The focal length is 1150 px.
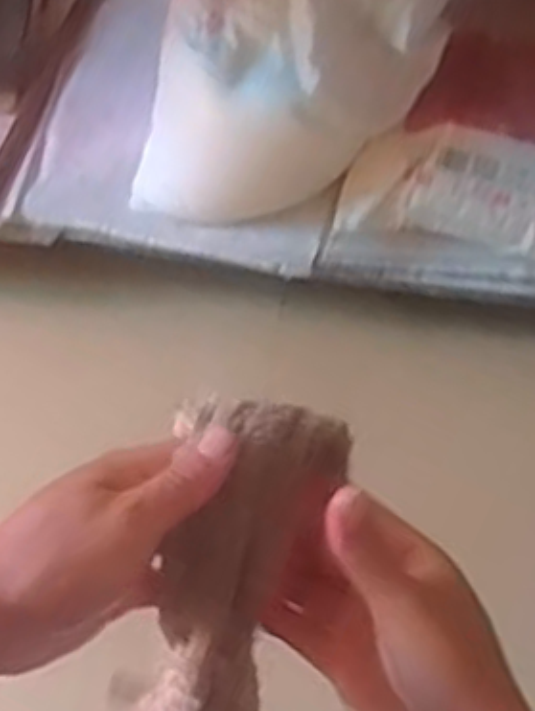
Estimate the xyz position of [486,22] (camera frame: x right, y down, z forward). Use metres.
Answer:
(0.292, -0.446, 1.507)

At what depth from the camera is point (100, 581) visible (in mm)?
416

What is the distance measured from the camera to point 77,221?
1573 millimetres

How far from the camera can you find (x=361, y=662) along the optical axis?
1.607ft

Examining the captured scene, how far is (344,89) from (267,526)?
3.134 ft

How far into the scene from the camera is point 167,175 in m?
1.520

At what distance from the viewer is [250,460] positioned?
0.456 metres

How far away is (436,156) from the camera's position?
4.666ft

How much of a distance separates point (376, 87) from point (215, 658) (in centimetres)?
97.3

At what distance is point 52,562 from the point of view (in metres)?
0.410

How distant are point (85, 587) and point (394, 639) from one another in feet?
0.385

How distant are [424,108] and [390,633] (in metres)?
1.222

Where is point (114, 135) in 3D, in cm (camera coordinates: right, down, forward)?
(-21.6, -31.3, 161.6)

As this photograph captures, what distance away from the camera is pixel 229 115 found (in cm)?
136.5

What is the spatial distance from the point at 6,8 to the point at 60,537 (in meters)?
1.475

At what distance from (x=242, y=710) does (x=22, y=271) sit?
1.172m

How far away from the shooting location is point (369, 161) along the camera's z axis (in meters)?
1.421

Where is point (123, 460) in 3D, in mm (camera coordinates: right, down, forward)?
(-55, 40, 445)
